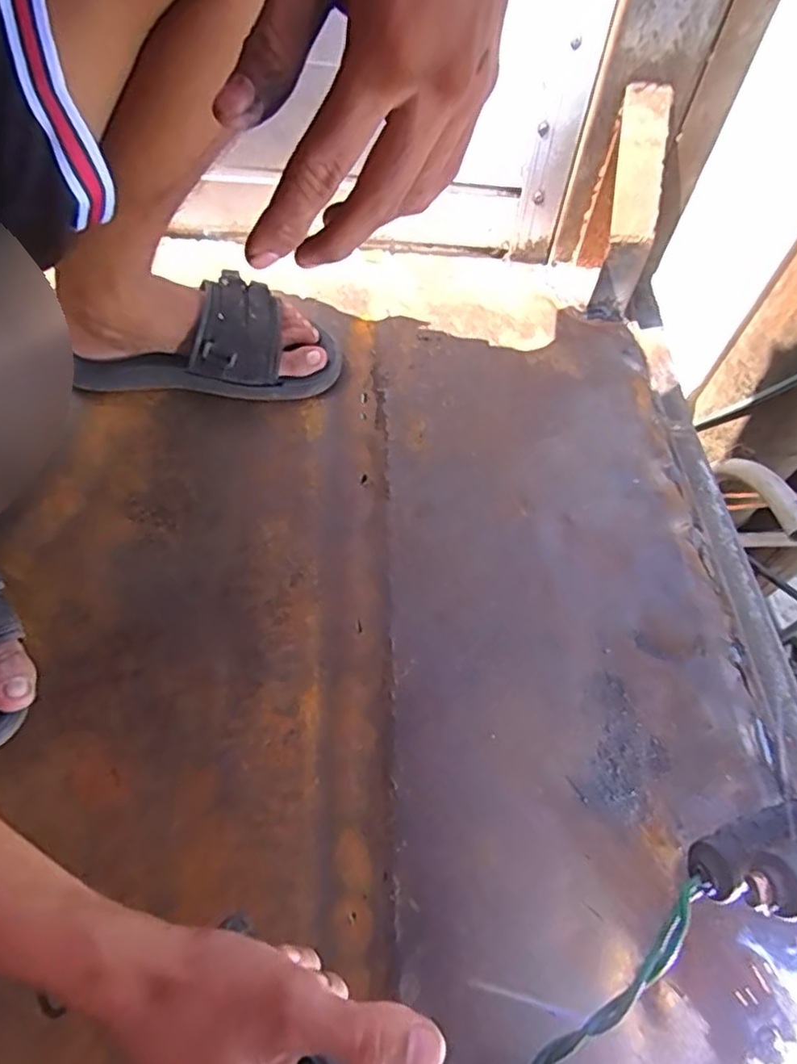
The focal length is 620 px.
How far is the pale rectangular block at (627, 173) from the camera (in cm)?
67.7
